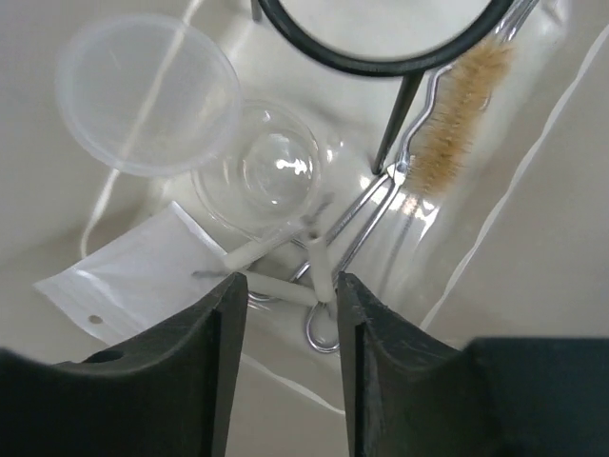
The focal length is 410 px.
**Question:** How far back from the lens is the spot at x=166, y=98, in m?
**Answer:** 0.175 m

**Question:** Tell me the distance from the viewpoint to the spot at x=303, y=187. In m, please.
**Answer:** 0.246 m

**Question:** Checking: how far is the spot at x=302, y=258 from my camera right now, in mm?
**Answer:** 251 mm

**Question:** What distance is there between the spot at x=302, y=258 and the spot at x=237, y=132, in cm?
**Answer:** 8.4 cm

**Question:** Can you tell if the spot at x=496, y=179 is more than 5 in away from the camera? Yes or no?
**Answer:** Yes

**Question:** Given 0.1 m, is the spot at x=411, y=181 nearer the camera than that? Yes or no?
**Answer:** No

